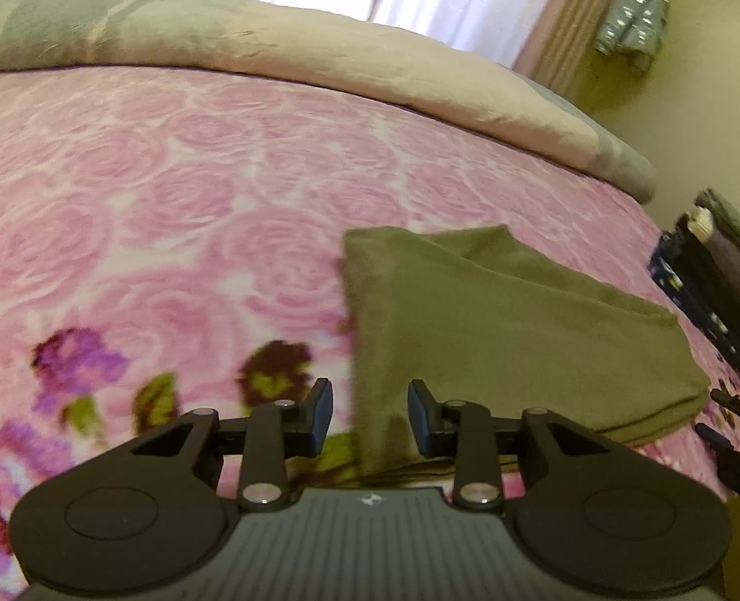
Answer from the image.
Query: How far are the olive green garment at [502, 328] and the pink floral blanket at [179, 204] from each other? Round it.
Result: About 27 cm.
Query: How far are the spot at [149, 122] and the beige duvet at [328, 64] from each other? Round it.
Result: About 34 cm.
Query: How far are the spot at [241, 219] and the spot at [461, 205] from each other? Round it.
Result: About 25 cm.
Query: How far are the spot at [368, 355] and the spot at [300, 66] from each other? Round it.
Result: About 56 cm.
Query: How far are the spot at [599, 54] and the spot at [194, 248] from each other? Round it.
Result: About 228 cm.
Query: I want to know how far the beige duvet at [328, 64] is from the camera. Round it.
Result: About 55 cm.
